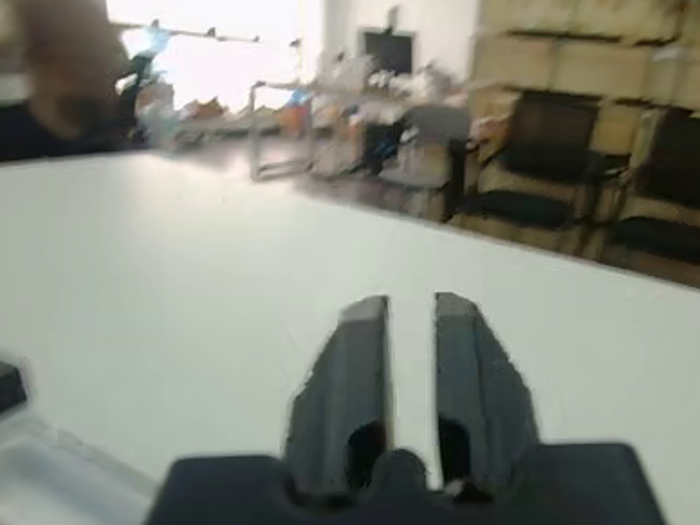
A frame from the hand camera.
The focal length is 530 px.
(1) Between the box at (33, 500) and the spot at pixel (540, 190), which is at greater depth?
Solution: The spot at pixel (540, 190)
(2) How far is the spot at pixel (690, 44) to the spot at pixel (516, 110)?
Solution: 79cm
(3) When you look at this photo, can you tell me which of the two, the spot at pixel (174, 275) or the spot at pixel (666, 112), is positioned farther away from the camera that took it?
Solution: The spot at pixel (666, 112)
(4) Quick check: how far is the spot at pixel (663, 428) from the box at (33, 500)?
Solution: 34cm
(5) Which has the lower depth value, the spot at pixel (663, 428) or the spot at pixel (516, 110)?
Solution: The spot at pixel (663, 428)
